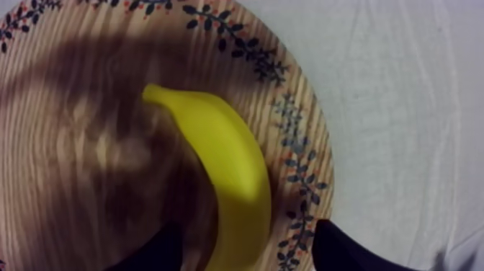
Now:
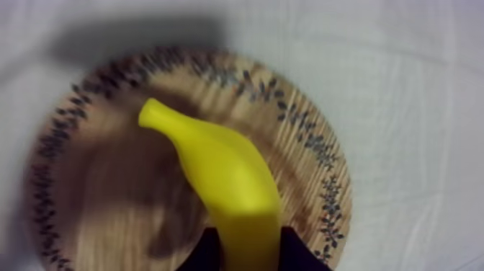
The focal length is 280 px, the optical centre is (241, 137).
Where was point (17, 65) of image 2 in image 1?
out of view
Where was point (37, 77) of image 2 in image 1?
out of view
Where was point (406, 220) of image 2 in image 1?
[420, 151]
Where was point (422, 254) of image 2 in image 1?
[452, 196]
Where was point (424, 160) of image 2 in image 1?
[423, 62]
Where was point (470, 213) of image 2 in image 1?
out of view
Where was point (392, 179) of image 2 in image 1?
[383, 91]
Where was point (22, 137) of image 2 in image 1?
out of view
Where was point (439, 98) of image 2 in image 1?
out of view
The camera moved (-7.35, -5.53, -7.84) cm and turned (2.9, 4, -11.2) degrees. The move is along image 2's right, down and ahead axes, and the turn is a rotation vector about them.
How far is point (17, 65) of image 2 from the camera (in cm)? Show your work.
In image 1: out of view, so can't triangulate
Depth ≈ 20.0 cm
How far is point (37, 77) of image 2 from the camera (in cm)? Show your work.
In image 1: out of view, so can't triangulate
Depth ≈ 20.8 cm
